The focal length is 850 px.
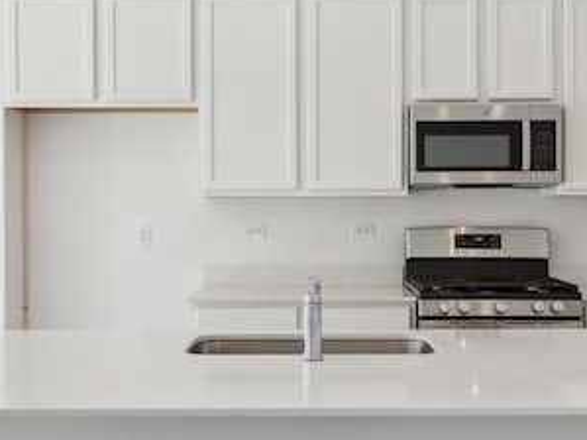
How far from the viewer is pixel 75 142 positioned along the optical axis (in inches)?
173

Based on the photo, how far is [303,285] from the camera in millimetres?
4214

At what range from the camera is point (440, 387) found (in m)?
1.91

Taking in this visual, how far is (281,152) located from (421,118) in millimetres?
674

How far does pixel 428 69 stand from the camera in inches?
156

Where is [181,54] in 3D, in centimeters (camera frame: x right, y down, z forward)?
(-53, -78, 400)

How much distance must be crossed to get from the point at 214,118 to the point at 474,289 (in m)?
1.44

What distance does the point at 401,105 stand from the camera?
3.99m

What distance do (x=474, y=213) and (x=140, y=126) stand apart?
178 cm

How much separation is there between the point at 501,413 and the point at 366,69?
8.23 feet

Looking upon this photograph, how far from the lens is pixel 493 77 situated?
3968 millimetres

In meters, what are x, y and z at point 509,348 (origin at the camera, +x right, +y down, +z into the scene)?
(0.62, 0.37, 2.42)

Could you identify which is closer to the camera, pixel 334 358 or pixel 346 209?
pixel 334 358

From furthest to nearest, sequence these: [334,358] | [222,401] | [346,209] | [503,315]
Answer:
[346,209], [503,315], [334,358], [222,401]

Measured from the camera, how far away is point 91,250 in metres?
4.43

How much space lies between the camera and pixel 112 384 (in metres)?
1.98

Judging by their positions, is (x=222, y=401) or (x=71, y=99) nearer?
(x=222, y=401)

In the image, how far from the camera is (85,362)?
7.40 feet

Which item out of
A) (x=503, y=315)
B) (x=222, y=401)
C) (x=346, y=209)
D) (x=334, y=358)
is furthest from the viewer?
(x=346, y=209)

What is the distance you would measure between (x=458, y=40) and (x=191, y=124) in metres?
1.42

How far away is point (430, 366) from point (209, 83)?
2.22 metres

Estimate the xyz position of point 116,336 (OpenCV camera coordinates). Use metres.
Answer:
(-0.55, 0.37, 2.67)

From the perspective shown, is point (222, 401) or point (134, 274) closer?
point (222, 401)
